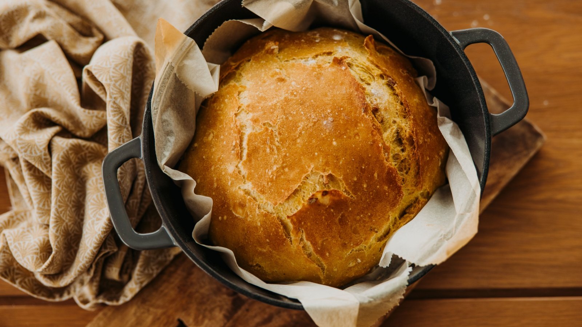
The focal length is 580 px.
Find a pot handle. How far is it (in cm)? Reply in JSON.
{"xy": [120, 205], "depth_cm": 43.9}
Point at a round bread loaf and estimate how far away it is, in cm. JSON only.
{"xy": [314, 153], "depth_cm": 43.4}
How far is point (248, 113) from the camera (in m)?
0.450
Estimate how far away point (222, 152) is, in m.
0.452
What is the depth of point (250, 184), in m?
0.442
